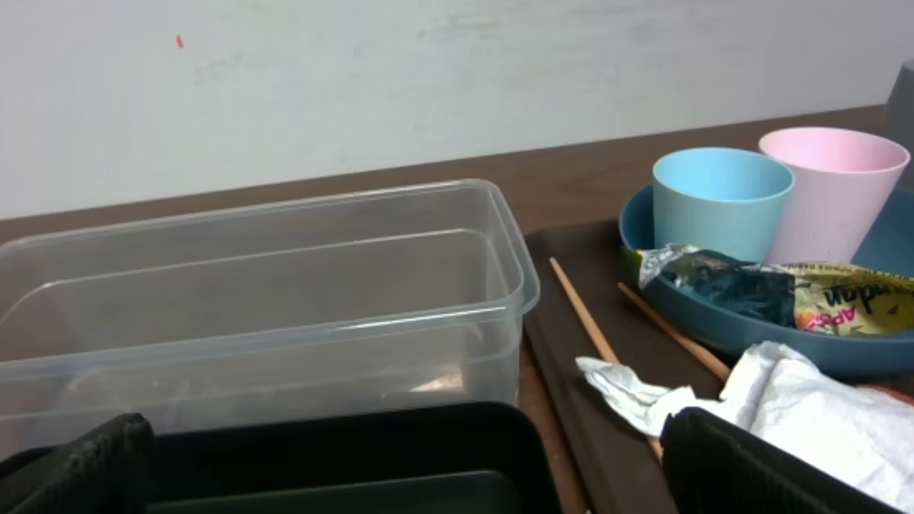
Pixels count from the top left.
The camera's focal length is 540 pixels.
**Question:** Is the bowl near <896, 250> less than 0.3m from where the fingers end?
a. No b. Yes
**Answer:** a

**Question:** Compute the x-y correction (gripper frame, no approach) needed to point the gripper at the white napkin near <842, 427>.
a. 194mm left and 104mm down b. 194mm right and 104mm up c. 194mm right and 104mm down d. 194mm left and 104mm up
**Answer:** c

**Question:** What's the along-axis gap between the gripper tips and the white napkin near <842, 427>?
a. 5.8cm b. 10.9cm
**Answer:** b

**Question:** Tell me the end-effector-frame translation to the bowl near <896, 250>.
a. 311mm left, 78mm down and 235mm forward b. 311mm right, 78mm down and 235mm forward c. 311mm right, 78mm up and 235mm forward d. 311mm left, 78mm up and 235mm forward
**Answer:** b

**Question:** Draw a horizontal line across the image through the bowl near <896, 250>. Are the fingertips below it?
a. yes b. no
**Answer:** a

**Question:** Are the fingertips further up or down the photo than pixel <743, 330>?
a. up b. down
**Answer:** b

